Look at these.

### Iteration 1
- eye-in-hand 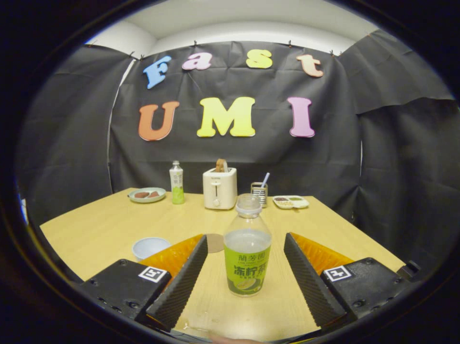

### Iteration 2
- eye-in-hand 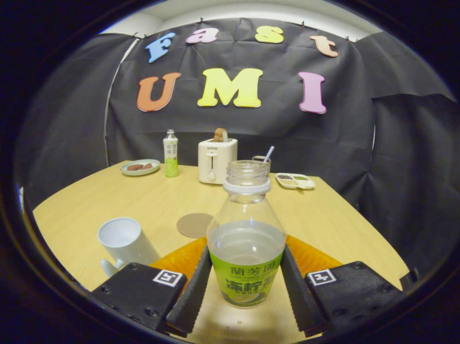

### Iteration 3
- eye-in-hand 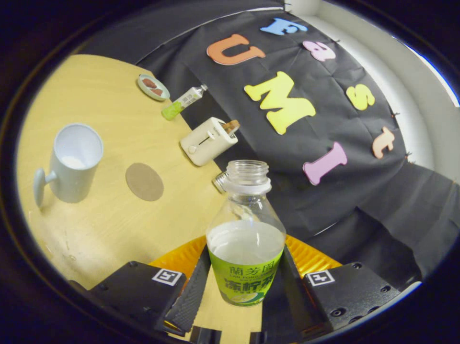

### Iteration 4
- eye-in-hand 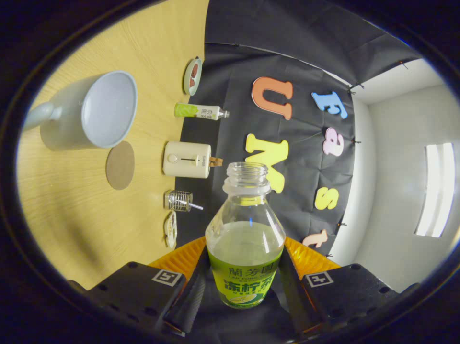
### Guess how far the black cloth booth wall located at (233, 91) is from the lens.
29.7 inches.

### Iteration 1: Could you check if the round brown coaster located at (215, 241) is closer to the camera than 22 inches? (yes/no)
Yes.

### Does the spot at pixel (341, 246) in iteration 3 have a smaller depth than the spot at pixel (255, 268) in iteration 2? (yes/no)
No.

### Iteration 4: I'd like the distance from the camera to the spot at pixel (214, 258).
3.6 inches.

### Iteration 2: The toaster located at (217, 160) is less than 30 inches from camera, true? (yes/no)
Yes.

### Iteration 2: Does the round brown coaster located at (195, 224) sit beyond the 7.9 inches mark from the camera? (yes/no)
Yes.

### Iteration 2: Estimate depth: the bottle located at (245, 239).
3.3 inches.

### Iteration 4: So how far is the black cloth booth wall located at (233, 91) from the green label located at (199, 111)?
15.0 inches.

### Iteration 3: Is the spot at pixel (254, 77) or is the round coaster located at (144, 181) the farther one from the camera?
The spot at pixel (254, 77).

